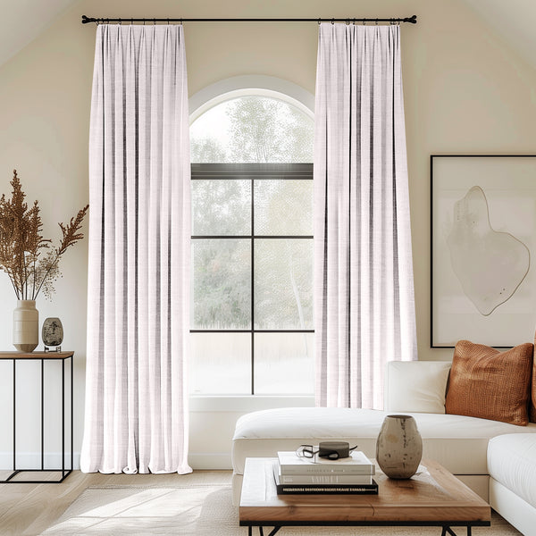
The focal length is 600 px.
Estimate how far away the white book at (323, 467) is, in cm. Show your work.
Opposite edges: (278, 464), (374, 464)
Real span ≈ 32.2 cm
Span in the image = 374 − 278 = 96 px
Distance = focal length × real span ÷ span in the image = 600 × 32.2 ÷ 96 = 201.2 cm
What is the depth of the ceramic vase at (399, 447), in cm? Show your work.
Opposite edges: (399, 414), (399, 480)
Real span ≈ 23.0 cm
Span in the image = 480 − 414 = 66 px
Distance = focal length × real span ÷ span in the image = 600 × 23.0 ÷ 66 = 209.1 cm
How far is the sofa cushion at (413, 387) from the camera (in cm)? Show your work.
Opposite edges: (385, 386), (446, 386)
Real span ≈ 34.9 cm
Span in the image = 446 − 385 = 61 px
Distance = focal length × real span ÷ span in the image = 600 × 34.9 ÷ 61 = 343.3 cm
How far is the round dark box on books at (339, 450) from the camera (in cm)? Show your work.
Opposite edges: (318, 447), (357, 447)
Real span ≈ 13.5 cm
Span in the image = 357 − 318 = 39 px
Distance = focal length × real span ÷ span in the image = 600 × 13.5 ÷ 39 = 207.7 cm
